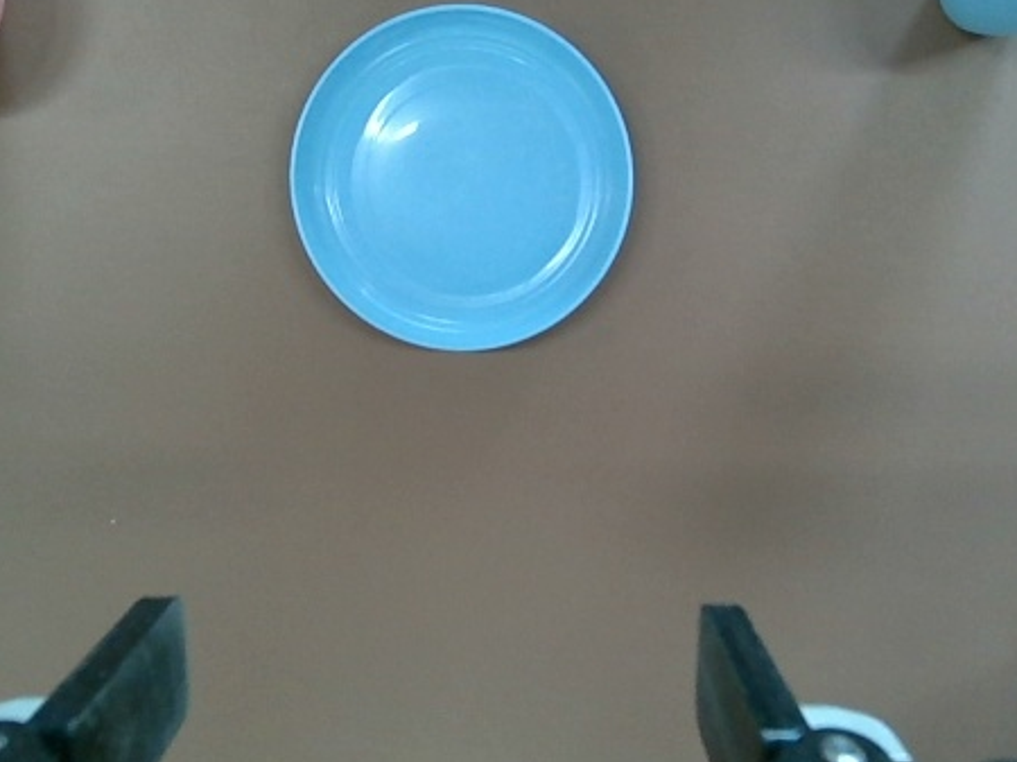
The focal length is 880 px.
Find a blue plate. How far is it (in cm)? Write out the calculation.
Location: (459, 157)
Edges: (462, 5), (462, 349)
Apparent size = 349 - 5 = 344 px
True size ≈ 20.2 cm
Depth = focal length · true size / apparent size = 880 · 20.2 / 344 = 51.7 cm
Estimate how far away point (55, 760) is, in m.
0.110
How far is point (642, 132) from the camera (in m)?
0.527
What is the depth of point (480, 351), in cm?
54.5
